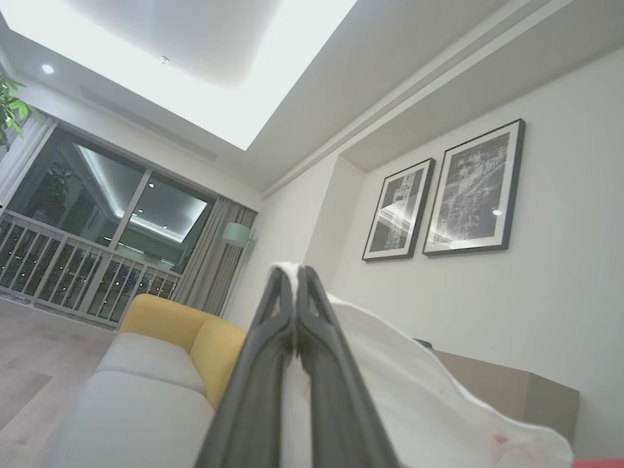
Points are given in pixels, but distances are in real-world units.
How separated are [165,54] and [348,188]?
1.88 m

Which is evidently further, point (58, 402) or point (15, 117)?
point (15, 117)

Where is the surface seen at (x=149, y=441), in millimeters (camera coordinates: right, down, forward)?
(-466, 597, 884)

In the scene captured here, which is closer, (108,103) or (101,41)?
(101,41)

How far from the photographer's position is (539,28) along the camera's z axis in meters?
1.30

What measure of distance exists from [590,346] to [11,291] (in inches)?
176.56

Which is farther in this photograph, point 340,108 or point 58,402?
point 340,108

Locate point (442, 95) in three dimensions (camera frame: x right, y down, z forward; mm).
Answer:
(704, -751, 1745)

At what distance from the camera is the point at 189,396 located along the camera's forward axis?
4.671 ft

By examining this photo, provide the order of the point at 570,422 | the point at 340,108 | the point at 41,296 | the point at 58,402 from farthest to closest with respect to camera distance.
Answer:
the point at 41,296 > the point at 340,108 > the point at 58,402 > the point at 570,422

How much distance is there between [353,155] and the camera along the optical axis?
8.043ft

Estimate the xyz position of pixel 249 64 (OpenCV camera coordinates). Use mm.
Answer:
(-482, -1307, 2370)

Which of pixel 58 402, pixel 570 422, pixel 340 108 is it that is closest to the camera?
pixel 570 422

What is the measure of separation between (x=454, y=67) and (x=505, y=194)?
0.79m

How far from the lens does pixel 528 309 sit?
1129mm

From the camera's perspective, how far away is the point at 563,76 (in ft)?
4.56

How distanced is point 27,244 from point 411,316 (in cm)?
392.3

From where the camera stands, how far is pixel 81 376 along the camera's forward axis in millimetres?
2168

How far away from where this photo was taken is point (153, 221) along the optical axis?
3.74m

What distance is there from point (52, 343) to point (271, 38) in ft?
10.18

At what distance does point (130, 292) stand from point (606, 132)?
412.0cm

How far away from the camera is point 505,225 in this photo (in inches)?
51.54

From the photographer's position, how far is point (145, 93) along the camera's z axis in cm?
296.2
